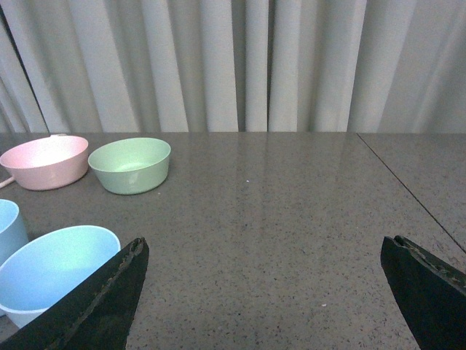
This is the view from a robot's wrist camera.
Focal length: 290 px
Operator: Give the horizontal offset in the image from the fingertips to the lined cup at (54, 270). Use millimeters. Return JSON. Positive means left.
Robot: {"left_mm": 150}
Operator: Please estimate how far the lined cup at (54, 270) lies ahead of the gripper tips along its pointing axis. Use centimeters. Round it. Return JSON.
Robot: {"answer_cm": 9}
